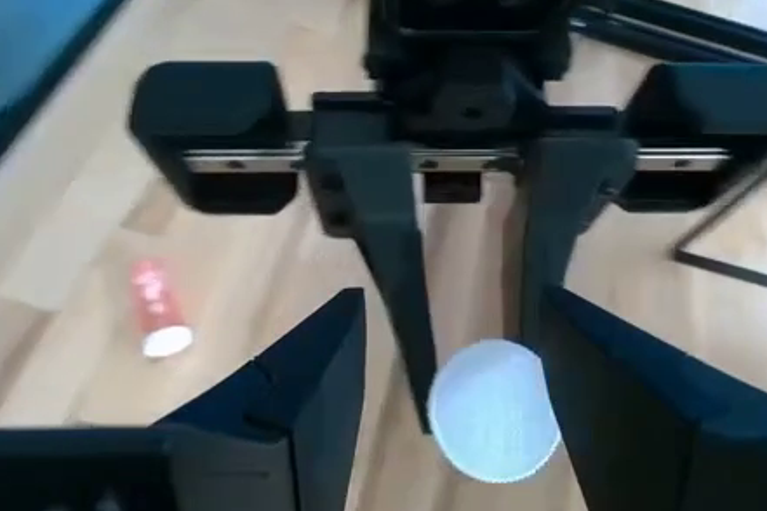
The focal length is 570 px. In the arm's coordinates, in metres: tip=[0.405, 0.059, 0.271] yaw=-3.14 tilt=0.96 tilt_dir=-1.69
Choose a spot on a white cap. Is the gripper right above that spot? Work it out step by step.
White cap: at (491, 414)
Spot straight below the gripper: (349, 496)
Offset right in the image: about 0.013 m
Offset up in the image: about -0.012 m (as if seen from straight overhead; perspective puts the point's pixel above the landing spot)
Image right, in the arm's axes = (cos(yaw), sin(yaw)) = (cos(-3.14), sin(-3.14)) = (-1.000, -0.002)
Image up, in the arm's axes = (-sin(yaw), cos(yaw)) = (0.002, -1.000)
Move = offset right * image right + offset up * image up = 0.013 * (-1.000, -0.002) + (-0.012) * (0.002, -1.000) = (-0.013, 0.012) m
Goal = tip + move = (0.405, 0.059) + (-0.013, 0.012) = (0.392, 0.071) m
Length of the move = sqrt((-0.013)^2 + 0.012^2) = 0.018 m
Lined up (within 0.02 m)? 0.018 < 0.02, so yes
